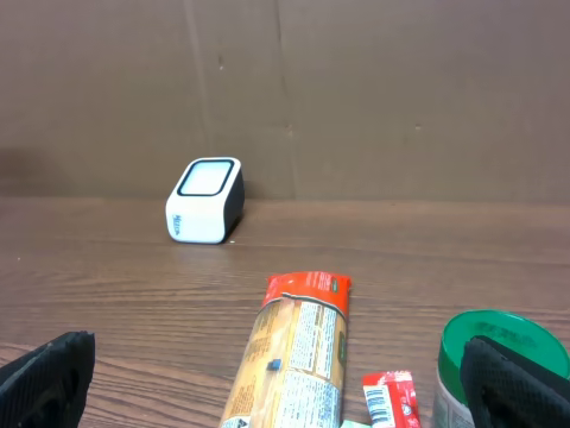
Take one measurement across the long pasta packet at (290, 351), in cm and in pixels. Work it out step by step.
True size ~ 8.2 cm
Endpoints: (246, 347), (346, 356)
Apparent size = sqrt((346 - 246)**2 + (356 - 347)**2) = 100 px
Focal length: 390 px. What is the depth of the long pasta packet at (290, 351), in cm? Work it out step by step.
Distance = focal length * true size / apparent size = 390 * 8.2 / 100 = 32.0 cm
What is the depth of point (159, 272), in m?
0.49
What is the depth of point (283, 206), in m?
0.64
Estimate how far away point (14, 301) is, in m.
0.46
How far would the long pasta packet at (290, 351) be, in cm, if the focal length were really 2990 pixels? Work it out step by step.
Distance = focal length * true size / apparent size = 2990 * 8.2 / 100 = 245.2 cm
